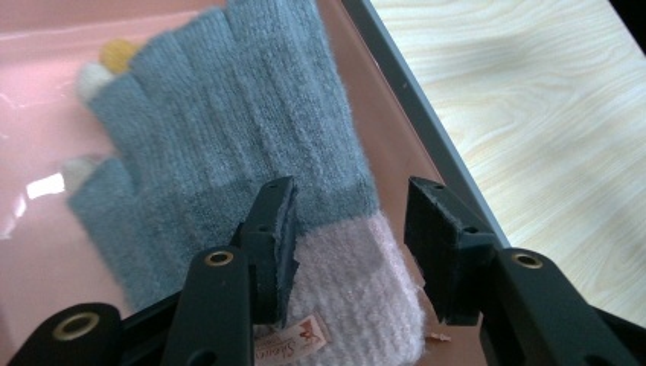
### Tell me the distance from the viewpoint to pixel (x=492, y=313). A rough figure will do.
approx. 3 inches

### Which is farther out, pixel (x=477, y=131) or pixel (x=370, y=166)?
pixel (x=477, y=131)

### Pixel (x=194, y=203) closer than 8.5 inches to the lens? Answer yes or no.
yes

### Based on this photo, what's the distance between pixel (x=407, y=308) and pixel (x=288, y=99)? A rough figure will do.
approx. 3 inches

### Estimate the distance between the camera and pixel (x=288, y=99). A rough figure will do.
approx. 5 inches

### Can you see whether pixel (x=535, y=227) or pixel (x=407, y=308) is farther from the camera?
pixel (x=535, y=227)

